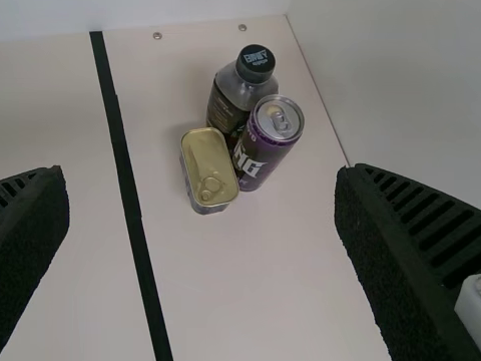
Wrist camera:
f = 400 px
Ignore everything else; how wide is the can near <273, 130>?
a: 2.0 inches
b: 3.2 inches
a
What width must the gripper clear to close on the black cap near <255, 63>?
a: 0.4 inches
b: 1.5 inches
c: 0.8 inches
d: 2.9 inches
b
